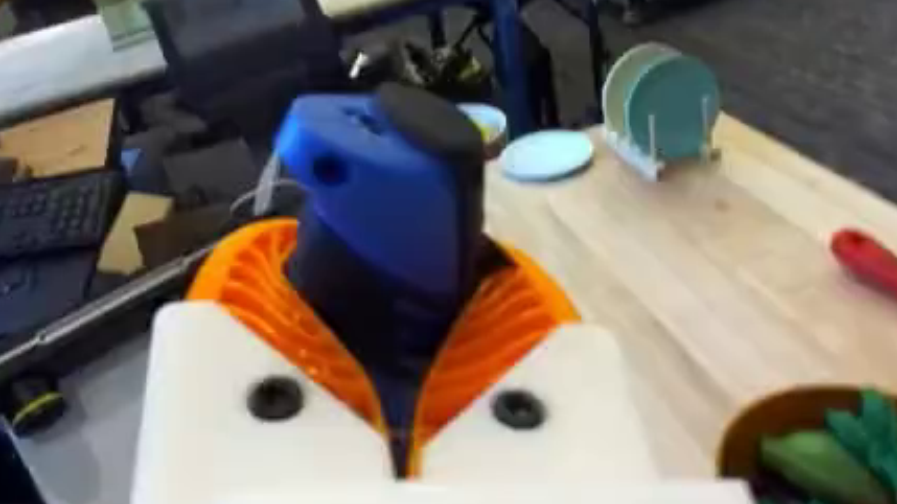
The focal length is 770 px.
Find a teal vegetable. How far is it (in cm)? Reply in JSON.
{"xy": [806, 456], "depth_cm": 42.7}
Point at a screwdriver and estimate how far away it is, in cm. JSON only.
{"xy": [875, 266], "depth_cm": 62.9}
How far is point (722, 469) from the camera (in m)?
0.417
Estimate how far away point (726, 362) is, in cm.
60.4
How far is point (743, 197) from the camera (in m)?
0.797
